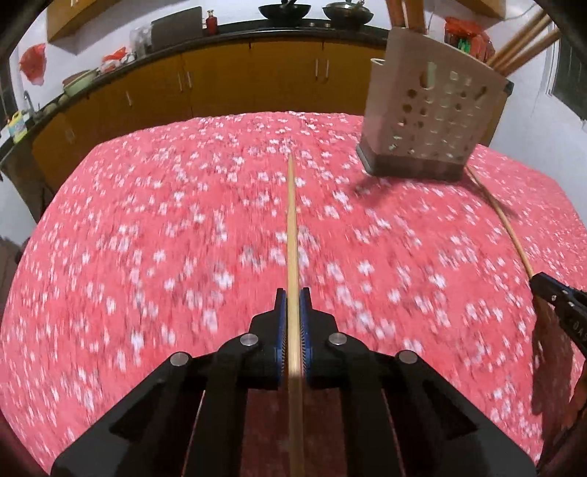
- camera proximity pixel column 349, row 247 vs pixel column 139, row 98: pixel column 349, row 247
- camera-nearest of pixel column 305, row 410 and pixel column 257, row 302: pixel column 305, row 410
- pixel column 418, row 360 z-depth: 6 cm
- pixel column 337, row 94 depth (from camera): 111 cm
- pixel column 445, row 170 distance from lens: 20 cm
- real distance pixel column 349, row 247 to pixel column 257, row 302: 7 cm
